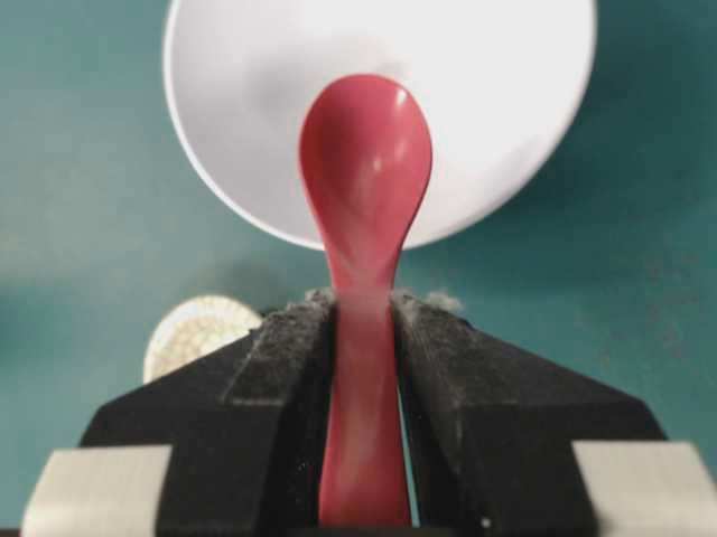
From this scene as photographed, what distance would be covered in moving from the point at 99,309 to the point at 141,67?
12.3 centimetres

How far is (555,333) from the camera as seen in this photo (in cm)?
29.2

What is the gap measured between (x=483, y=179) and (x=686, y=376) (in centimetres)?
10.8

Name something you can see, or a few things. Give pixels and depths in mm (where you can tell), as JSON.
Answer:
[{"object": "bowl", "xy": [483, 90], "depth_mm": 298}, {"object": "spoon", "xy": [363, 169]}]

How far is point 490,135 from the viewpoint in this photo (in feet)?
0.936

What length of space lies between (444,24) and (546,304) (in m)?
0.126

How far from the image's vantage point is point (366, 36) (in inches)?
12.43

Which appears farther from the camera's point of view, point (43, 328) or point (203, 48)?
point (43, 328)

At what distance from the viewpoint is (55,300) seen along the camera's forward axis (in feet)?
1.194

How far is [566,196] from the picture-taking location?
29.7cm

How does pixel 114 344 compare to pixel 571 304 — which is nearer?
pixel 571 304

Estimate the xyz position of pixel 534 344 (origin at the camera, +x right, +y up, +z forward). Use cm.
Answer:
(7.3, -2.6, 29.4)

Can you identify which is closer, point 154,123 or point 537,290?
point 537,290

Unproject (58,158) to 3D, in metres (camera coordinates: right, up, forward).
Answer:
(-0.151, 0.062, 0.373)

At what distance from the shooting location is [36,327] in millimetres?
366

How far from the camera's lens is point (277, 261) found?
33.1cm

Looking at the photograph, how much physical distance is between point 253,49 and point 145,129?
8.5 centimetres

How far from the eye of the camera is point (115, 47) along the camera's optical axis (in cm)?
37.2
